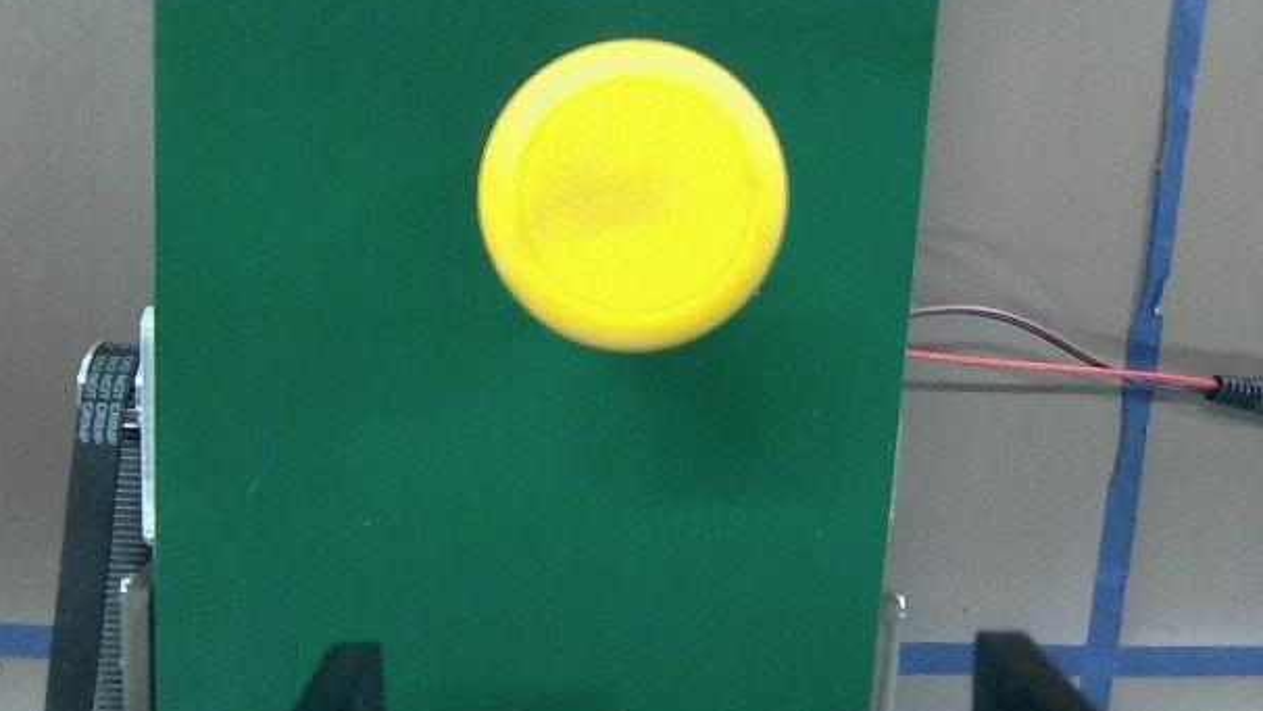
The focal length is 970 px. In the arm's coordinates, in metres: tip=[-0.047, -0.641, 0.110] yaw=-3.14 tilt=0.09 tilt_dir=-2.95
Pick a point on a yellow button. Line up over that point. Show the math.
Yellow button: at (634, 194)
Spot straight below the gripper: (641, 571)
Offset right in the image: about -0.006 m
Offset up in the image: about 0.076 m
Image right, in the arm's axes = (cos(yaw), sin(yaw)) = (cos(-3.14), sin(-3.14)) = (-1.000, -0.002)
Image up, in the arm's axes = (-sin(yaw), cos(yaw)) = (0.002, -1.000)
Move = offset right * image right + offset up * image up = -0.006 * (-1.000, -0.002) + 0.076 * (0.002, -1.000) = (0.006, -0.076) m
New position = tip + move = (-0.047, -0.641) + (0.006, -0.076) = (-0.041, -0.717) m
Length of the move = sqrt(0.006^2 + (-0.076)^2) = 0.076 m
Already lined up (within 0.02 m)? 0.076 >= 0.02, so no
